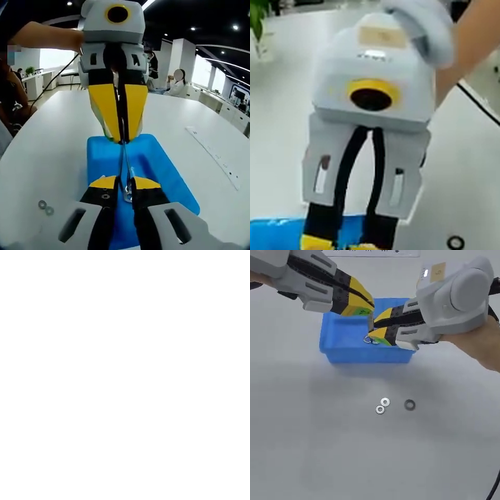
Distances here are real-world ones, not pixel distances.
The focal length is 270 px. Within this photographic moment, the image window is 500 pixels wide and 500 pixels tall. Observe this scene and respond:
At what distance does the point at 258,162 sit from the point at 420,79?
29.2 cm

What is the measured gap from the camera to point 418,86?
0.146m

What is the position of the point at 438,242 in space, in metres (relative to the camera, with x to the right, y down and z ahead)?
(0.068, 0.119, 0.248)

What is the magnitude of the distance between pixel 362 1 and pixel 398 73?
5727 millimetres

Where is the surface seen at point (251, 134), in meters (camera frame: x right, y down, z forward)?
(-0.204, 0.016, 0.409)

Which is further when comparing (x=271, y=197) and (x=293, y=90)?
(x=293, y=90)

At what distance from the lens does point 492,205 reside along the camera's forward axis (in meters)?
0.288

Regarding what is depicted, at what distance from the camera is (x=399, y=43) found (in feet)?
0.468

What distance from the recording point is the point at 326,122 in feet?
0.611

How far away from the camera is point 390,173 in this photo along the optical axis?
176mm

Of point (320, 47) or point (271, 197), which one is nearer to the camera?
point (271, 197)

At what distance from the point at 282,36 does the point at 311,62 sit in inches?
17.12

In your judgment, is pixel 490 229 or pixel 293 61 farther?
pixel 293 61

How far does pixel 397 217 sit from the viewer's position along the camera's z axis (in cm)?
16.7

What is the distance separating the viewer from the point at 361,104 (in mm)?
155

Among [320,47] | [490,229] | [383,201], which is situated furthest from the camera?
[320,47]

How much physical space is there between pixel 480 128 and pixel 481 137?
1.07 inches

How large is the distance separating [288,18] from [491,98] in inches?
68.43

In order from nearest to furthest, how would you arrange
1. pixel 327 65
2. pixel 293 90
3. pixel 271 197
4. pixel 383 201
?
pixel 327 65, pixel 383 201, pixel 271 197, pixel 293 90

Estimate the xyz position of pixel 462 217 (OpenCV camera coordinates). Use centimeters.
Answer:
(10.1, 10.3, 27.5)

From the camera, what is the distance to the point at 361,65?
0.454 feet

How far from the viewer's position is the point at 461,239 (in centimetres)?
25.0

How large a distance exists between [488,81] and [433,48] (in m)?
2.579
